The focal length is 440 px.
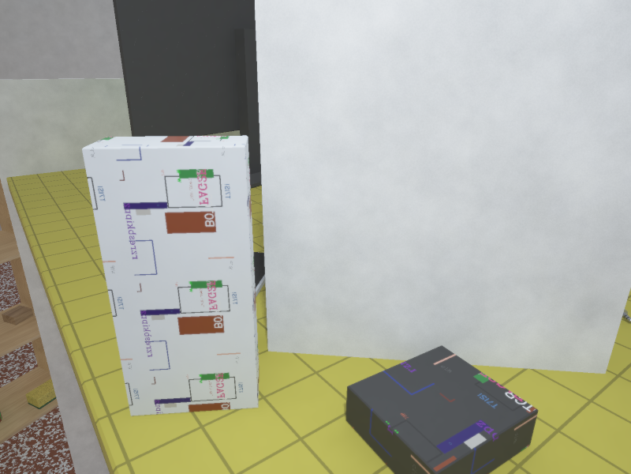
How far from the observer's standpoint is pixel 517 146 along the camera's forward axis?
28.7 cm

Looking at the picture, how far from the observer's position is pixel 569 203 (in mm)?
296

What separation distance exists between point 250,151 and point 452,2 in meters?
0.665

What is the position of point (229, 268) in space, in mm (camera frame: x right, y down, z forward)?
(-51, 19, 264)

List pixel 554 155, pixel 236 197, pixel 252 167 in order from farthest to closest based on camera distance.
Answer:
pixel 252 167 > pixel 554 155 > pixel 236 197

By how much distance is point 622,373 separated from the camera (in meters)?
0.341

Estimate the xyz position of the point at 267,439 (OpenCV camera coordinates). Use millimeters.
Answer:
(-30, 127, 278)

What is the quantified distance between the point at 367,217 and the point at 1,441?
62.12 inches

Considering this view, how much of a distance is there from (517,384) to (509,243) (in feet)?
0.350

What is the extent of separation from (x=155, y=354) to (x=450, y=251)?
21.1cm

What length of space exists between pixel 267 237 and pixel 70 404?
1.085 metres

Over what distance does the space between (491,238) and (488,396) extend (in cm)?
10.5

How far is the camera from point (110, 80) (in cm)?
97.1

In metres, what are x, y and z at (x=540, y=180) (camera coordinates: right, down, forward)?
(0.149, -0.037, 0.293)

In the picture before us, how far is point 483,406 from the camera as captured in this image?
0.872 ft

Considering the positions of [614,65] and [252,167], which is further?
[252,167]

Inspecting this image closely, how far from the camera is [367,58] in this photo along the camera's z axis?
0.909 ft

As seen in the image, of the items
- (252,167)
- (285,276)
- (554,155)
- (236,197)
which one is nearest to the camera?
(236,197)

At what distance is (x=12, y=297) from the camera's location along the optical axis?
86.76 inches

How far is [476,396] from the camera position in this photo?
0.273m

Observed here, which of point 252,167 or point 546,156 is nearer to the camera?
point 546,156

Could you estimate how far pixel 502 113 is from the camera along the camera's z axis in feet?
0.920
